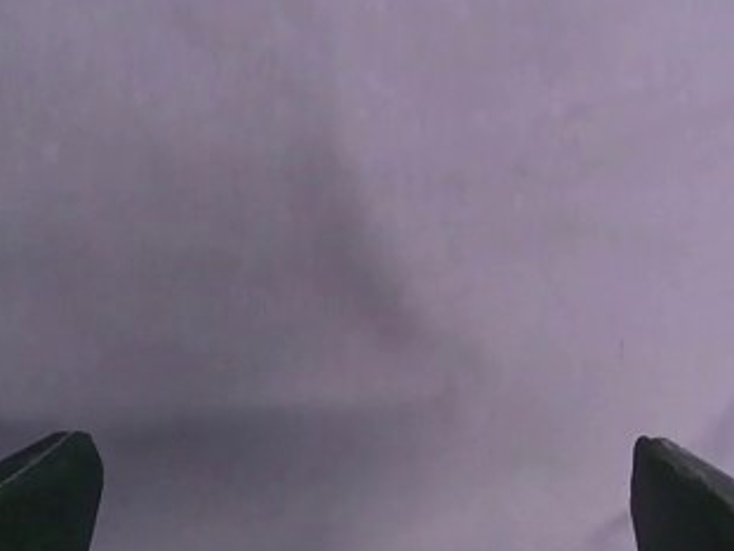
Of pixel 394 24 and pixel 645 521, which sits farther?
pixel 394 24

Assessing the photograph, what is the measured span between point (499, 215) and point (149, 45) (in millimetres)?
79

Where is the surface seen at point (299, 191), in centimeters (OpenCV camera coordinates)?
(-1.3, -1.6, 17.6)

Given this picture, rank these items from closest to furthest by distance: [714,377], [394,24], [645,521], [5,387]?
[645,521] < [5,387] < [394,24] < [714,377]

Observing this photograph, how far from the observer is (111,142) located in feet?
0.53

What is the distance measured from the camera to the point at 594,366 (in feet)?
0.70

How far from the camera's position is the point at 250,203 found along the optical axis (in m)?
0.17

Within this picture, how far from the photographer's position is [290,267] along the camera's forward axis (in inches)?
6.96

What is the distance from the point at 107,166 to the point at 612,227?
0.11 m

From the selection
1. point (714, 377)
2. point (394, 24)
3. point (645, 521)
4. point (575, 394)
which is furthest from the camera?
point (714, 377)

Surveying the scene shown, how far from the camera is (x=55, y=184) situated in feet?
0.51

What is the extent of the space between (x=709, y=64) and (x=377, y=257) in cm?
10.0

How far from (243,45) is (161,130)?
2.2 cm

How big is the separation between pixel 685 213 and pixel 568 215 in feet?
0.12

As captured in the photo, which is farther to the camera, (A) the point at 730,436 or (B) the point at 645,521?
(A) the point at 730,436

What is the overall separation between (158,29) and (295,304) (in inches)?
2.19

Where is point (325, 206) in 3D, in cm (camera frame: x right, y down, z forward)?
(-0.8, -1.3, 17.8)

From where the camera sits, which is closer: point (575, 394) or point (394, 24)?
point (394, 24)

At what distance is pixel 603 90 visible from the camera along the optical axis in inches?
8.07

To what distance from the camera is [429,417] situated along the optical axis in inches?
7.64

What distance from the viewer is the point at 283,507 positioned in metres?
0.18

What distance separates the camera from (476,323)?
0.20 meters

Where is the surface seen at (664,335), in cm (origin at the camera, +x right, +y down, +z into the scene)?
(7.3, 1.5, 22.2)
